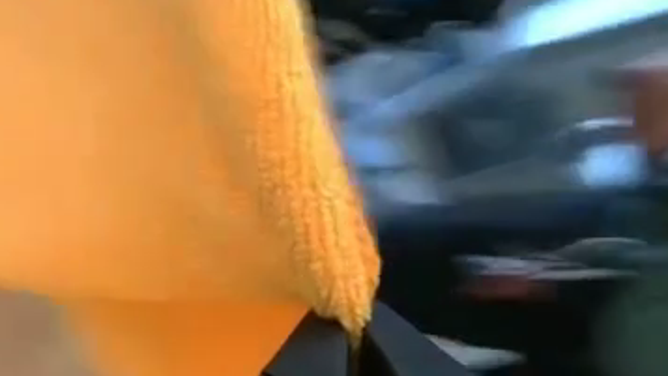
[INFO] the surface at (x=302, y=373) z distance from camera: 7.5 centimeters
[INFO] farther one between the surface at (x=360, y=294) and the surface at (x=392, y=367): The surface at (x=360, y=294)
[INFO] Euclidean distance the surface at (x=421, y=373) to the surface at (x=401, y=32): 75.4 centimeters
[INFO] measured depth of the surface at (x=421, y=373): 7.5 centimeters
